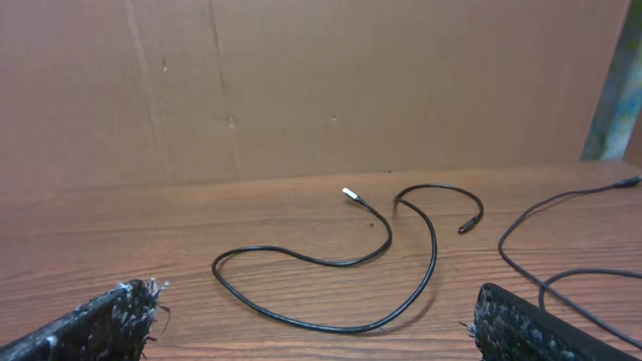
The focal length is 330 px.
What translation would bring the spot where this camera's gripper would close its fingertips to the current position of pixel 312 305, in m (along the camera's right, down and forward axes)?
(-0.006, 0.097, 0.244)

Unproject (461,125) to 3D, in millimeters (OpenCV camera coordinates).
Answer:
(264, -98, 595)

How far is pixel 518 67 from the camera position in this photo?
0.551 meters

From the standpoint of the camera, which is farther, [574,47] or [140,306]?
[574,47]

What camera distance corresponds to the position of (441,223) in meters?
0.459

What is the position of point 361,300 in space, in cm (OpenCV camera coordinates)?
(4.6, 12.7, 34.0)

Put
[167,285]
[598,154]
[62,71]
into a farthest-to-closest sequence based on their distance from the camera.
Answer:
1. [598,154]
2. [62,71]
3. [167,285]

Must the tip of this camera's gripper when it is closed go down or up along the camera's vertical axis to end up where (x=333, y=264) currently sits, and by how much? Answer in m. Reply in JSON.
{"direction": "down", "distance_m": 0.068}

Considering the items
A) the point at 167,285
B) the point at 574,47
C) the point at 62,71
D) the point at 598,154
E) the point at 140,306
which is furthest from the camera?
the point at 598,154

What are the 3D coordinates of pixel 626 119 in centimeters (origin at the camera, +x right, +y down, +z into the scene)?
(55.7, -10.7, 58.3)

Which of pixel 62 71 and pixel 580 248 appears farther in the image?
pixel 62 71

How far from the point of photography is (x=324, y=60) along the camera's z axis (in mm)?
558

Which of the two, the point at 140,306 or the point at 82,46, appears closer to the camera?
the point at 140,306

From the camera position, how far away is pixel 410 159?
24.58 inches

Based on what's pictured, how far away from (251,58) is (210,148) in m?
0.188

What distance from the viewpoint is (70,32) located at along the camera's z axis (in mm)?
549

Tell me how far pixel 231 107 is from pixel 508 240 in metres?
0.487

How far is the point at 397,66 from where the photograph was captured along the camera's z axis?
1.829 ft

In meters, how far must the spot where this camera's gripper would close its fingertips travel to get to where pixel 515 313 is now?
0.050

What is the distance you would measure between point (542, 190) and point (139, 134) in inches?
28.24

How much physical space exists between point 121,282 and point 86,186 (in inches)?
14.91

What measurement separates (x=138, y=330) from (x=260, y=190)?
1.698 ft

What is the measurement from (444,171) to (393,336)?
1.286ft

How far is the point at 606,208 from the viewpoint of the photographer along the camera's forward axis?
1.513ft

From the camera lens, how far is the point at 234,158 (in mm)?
633

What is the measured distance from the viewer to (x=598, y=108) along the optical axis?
0.577 m

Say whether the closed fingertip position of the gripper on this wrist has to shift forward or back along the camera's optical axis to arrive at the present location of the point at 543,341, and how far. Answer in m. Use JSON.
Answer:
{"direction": "back", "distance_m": 0.028}
